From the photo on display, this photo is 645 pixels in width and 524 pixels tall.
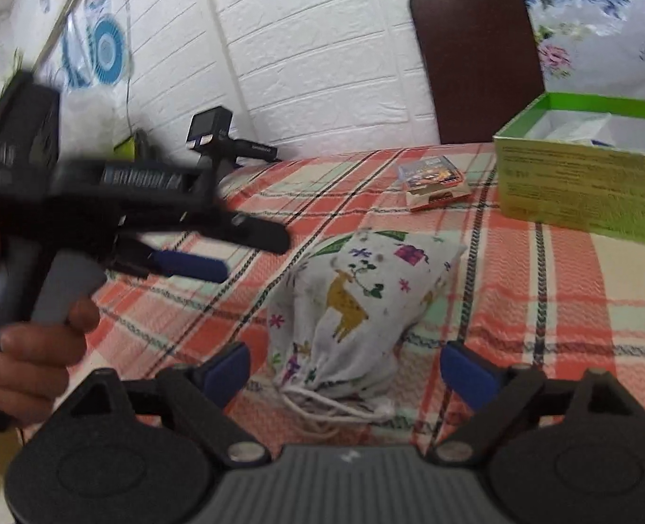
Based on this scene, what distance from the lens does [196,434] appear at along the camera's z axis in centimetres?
6.3

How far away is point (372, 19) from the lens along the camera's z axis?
1.422 feet

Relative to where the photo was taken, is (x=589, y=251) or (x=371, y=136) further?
(x=371, y=136)

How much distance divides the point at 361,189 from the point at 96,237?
296 millimetres

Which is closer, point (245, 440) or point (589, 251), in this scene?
point (245, 440)

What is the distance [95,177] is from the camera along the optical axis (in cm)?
11.4

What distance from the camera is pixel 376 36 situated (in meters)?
0.448

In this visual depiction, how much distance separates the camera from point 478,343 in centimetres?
15.8

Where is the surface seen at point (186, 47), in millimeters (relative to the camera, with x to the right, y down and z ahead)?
(-299, -456, 611)

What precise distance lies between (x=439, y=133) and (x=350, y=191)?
205 mm

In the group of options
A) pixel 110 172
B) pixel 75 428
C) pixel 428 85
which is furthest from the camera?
pixel 428 85

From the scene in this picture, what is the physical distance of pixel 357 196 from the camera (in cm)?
37.3

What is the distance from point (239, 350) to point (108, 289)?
13.40 inches

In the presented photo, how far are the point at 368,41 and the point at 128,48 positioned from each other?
0.653 m

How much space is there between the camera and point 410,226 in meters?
0.284

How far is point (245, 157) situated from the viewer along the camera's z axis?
61.6cm

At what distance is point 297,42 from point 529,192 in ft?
1.549

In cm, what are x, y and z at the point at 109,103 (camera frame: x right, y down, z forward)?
(-54.7, -39.7, 70.5)

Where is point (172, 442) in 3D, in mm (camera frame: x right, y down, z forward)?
(-29, 34, 56)

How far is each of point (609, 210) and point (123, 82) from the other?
3.421 ft

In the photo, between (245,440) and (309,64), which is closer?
(245,440)

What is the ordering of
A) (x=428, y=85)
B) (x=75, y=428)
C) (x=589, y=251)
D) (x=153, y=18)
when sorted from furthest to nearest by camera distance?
(x=153, y=18) → (x=428, y=85) → (x=589, y=251) → (x=75, y=428)

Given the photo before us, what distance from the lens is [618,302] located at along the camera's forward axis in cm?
14.2
